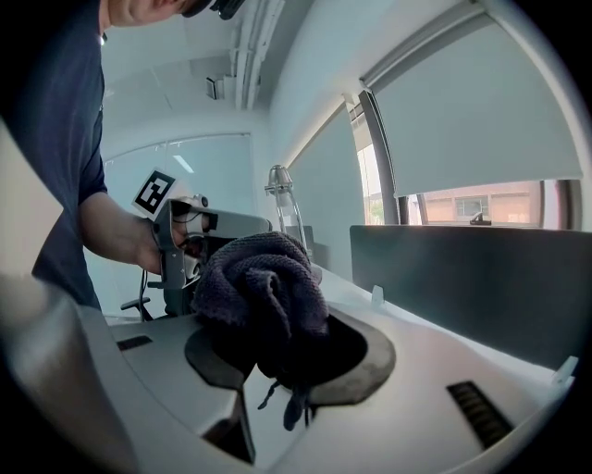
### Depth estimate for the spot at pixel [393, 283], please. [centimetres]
about 34.3 centimetres

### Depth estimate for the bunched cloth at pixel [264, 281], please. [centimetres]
about 7.1 centimetres

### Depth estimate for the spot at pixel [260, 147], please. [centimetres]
about 174.5 centimetres

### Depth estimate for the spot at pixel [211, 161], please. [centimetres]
about 155.8 centimetres

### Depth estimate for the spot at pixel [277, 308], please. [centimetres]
about 7.1 centimetres

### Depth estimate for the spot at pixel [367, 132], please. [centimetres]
about 63.3 centimetres

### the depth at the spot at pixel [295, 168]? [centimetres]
about 141.5 centimetres

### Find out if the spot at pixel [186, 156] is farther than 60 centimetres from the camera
yes

